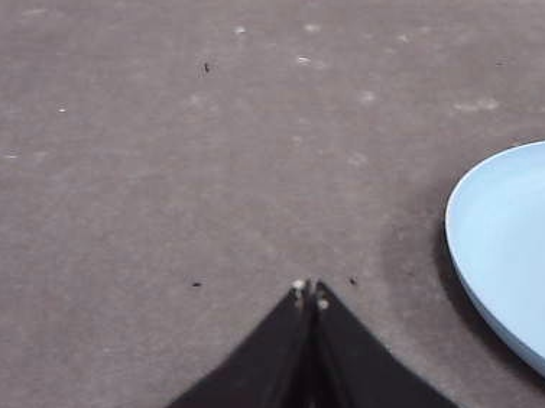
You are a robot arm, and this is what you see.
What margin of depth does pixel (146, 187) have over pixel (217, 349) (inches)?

Around 3.8 inches, I think.

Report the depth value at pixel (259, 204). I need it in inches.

Its depth is about 14.2 inches.

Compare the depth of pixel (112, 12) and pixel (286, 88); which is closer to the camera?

Pixel (286, 88) is closest.

